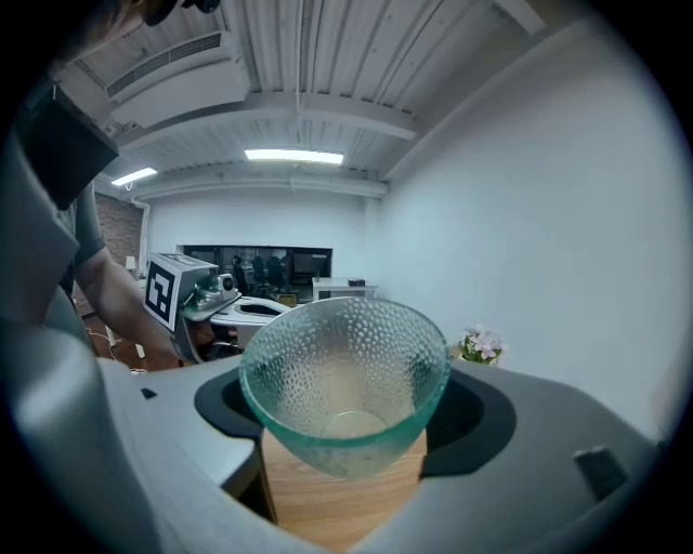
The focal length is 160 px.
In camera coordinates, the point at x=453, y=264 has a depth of 1.26 m.
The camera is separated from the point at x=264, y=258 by 3.04 m.
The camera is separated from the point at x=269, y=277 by 3.15 m.
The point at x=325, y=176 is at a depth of 2.22 m.
